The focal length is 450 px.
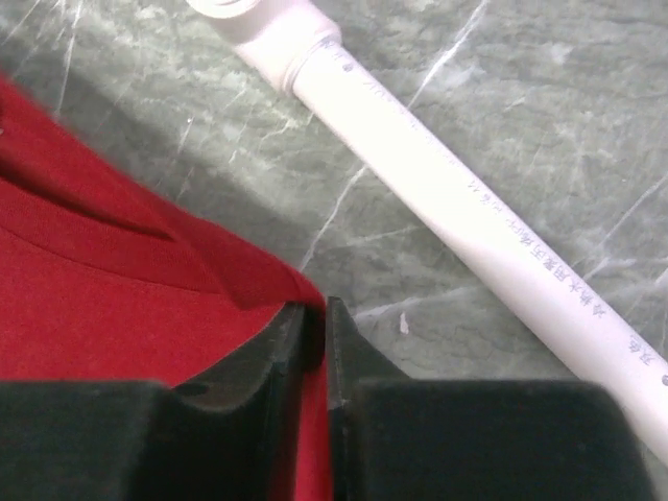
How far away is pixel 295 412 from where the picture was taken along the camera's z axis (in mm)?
101

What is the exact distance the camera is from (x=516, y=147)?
17.9 cm

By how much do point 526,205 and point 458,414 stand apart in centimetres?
16.4

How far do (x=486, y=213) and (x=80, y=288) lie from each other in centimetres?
16.6

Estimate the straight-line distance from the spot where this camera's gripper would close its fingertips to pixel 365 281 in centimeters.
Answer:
4.4

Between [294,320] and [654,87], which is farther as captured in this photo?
[654,87]

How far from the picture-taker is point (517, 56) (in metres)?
0.178

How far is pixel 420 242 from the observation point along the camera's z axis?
0.185 metres

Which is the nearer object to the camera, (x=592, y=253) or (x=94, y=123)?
(x=592, y=253)

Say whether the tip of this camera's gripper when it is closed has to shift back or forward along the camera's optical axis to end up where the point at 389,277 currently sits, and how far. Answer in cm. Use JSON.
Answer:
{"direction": "forward", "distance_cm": 3.8}

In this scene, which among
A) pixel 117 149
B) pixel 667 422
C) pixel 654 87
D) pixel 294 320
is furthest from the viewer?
pixel 117 149

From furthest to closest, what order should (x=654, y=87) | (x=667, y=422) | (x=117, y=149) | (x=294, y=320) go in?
(x=117, y=149)
(x=654, y=87)
(x=667, y=422)
(x=294, y=320)

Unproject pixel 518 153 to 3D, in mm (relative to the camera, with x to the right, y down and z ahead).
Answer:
(73, -38, 179)

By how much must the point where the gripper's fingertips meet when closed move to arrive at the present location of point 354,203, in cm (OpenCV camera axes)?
(1.4, -3.8, 3.9)

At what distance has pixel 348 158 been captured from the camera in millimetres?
189

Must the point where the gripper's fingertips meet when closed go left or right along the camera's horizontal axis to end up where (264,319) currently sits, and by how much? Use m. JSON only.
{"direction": "left", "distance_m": 0.022}

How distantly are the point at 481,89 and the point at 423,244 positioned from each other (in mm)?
66

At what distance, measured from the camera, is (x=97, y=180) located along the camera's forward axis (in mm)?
177

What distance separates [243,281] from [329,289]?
0.039 metres

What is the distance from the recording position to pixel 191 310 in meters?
0.184

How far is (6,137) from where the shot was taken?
17.9 centimetres

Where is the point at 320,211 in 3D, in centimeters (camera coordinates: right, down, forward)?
(-0.6, -1.6, 19.1)

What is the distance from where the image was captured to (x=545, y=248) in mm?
154

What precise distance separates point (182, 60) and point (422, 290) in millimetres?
145

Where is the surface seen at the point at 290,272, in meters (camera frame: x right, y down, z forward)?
(-0.016, 0.008, 0.163)

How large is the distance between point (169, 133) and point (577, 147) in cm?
17.0

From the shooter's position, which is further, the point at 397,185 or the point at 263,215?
the point at 263,215
